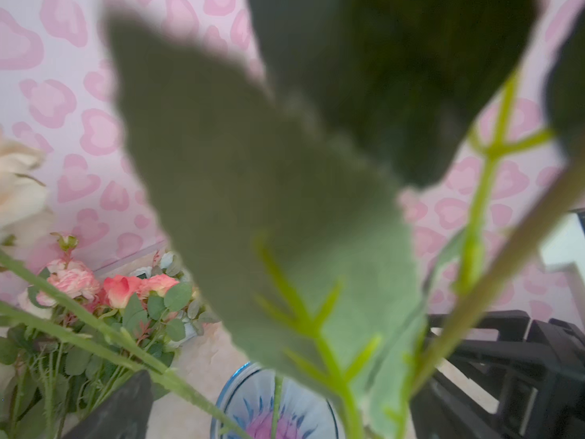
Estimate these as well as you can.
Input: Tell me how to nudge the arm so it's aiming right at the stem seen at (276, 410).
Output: 0.0 centimeters right / 14.3 centimeters down
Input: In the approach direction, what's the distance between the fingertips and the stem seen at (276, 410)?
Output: 8.0 centimeters
